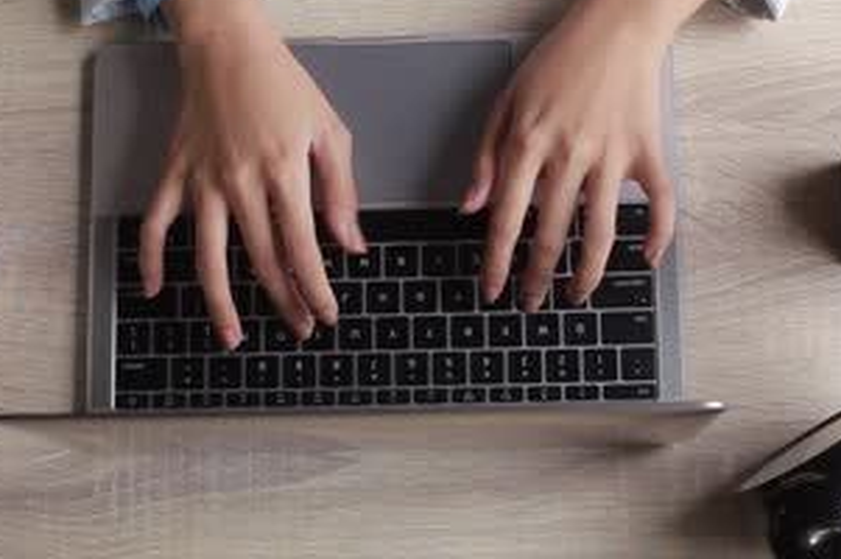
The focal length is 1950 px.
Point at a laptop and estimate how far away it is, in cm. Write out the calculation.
Location: (378, 292)
Edge pixels: (93, 208), (719, 403)
Apparent size = sqrt((719 - 93)^2 + (403 - 208)^2) = 656 px
Physical size: about 33.5 cm
Depth = focal length * physical size / apparent size = 1950 * 33.5 / 656 = 99.6 cm
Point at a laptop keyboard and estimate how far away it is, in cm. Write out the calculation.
Location: (389, 328)
Edge pixels: (115, 339), (652, 317)
Apparent size = sqrt((652 - 115)^2 + (339 - 317)^2) = 537 px
Physical size: about 27.4 cm
Depth = focal length * physical size / apparent size = 1950 * 27.4 / 537 = 99.5 cm
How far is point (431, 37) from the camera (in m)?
1.050
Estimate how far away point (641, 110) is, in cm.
101.5
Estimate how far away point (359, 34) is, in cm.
106.2
